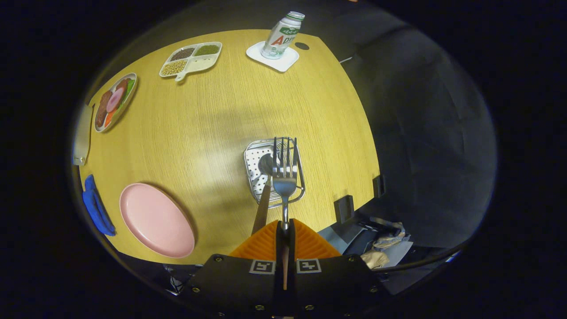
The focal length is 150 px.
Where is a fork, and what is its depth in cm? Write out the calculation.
Position in the image: (286, 184)
Opposite edges: (273, 185), (296, 185)
Span in pixels = 296 - 273 = 23 px
Actual span ≈ 2.3 cm
Depth = focal length · actual span / span in pixels = 150 · 2.3 / 23 = 15.0 cm
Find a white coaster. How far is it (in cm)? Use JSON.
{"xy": [284, 62], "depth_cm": 31.1}
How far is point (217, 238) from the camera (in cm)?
25.0
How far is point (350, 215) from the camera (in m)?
0.377
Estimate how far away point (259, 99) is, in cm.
29.4
